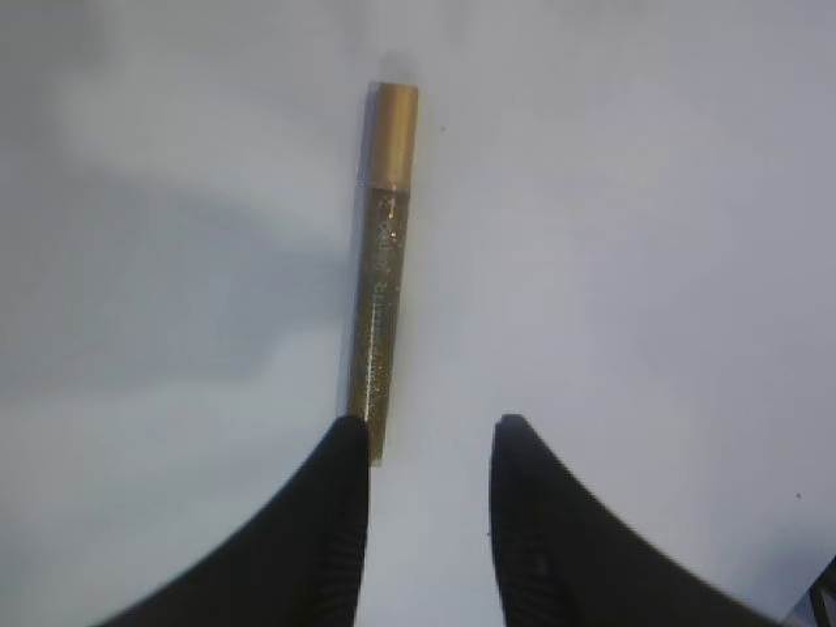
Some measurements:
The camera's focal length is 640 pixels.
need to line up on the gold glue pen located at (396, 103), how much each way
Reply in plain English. The lateral and vertical move bringing the gripper in line with the gold glue pen is 10 millimetres left and 59 millimetres up.
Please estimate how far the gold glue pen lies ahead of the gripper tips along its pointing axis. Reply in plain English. The fingertips would draw even with the gold glue pen after a forward move of 107 millimetres.
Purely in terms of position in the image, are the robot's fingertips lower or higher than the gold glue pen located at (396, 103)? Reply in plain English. In the image, the robot's fingertips appear lower than the gold glue pen located at (396, 103).
